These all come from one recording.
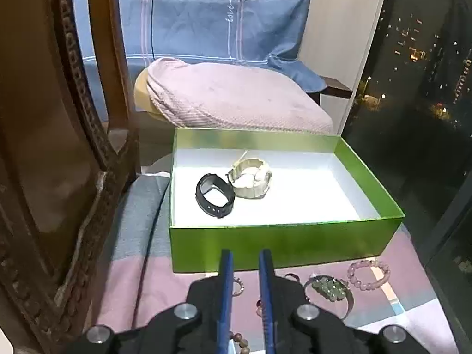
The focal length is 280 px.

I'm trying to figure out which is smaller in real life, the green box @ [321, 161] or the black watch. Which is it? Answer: the black watch
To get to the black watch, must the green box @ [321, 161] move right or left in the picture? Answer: left
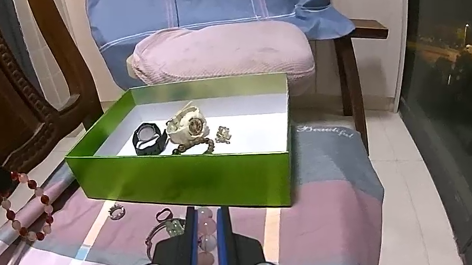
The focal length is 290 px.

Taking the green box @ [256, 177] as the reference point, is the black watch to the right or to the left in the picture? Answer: left
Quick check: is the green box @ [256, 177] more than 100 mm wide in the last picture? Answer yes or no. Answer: yes
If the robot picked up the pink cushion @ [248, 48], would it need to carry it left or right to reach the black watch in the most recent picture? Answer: left
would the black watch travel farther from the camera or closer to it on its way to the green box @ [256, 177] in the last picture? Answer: closer
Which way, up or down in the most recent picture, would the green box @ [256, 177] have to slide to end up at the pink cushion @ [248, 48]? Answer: up
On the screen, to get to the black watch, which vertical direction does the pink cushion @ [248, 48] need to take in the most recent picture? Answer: down
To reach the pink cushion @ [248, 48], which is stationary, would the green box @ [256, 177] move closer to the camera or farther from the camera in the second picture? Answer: farther
